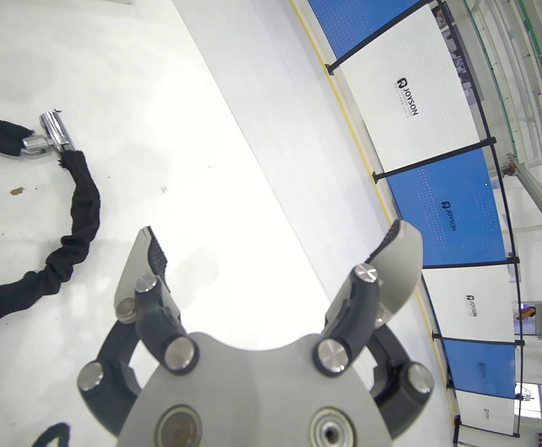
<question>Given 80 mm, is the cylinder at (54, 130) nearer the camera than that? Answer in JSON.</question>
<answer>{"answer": false}</answer>
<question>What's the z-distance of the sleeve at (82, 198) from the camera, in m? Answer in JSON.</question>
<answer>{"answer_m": 0.190}</answer>
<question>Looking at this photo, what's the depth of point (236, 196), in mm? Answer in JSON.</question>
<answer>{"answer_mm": 334}</answer>
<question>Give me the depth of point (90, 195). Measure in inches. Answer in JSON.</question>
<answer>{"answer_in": 7.5}</answer>
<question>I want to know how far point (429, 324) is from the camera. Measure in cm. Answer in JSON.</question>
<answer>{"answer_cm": 297.4}</answer>
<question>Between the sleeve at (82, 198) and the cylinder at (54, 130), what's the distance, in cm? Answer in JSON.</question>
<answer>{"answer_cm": 7.6}</answer>
